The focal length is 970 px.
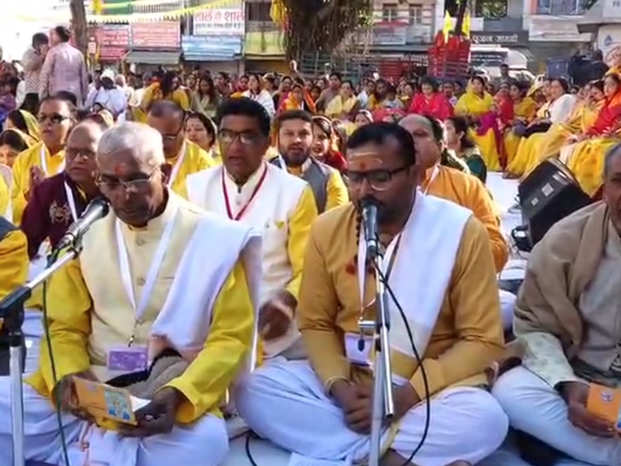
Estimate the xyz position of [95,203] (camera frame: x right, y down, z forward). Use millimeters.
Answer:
(-587, -80, 2662)

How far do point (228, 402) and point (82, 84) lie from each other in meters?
7.69

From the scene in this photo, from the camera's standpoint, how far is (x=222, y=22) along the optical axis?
3289cm

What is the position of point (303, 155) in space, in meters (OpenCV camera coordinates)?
(-0.04, -0.42, 5.27)

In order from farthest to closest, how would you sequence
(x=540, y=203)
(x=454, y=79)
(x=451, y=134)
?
(x=454, y=79) > (x=451, y=134) > (x=540, y=203)

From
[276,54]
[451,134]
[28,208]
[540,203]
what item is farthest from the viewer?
[276,54]

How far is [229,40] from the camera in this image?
1285 inches

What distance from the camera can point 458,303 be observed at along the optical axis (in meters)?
3.15

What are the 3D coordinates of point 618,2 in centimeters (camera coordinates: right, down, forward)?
(462, -345, 1463)

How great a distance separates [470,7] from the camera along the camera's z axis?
33.8 meters

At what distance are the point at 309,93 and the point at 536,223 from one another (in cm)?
1305

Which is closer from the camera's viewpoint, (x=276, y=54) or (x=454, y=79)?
(x=454, y=79)

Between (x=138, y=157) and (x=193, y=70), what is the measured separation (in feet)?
76.6

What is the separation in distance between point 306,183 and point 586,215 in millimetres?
1449

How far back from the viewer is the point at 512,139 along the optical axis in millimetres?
13354

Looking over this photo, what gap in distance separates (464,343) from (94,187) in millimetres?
2122

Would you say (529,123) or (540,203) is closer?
(540,203)

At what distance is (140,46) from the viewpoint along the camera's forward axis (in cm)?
3387

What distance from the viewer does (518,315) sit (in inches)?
133

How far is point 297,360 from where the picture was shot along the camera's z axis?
144 inches

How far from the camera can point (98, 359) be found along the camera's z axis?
10.5ft

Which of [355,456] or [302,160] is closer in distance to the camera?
[355,456]

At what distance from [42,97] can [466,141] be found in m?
4.41
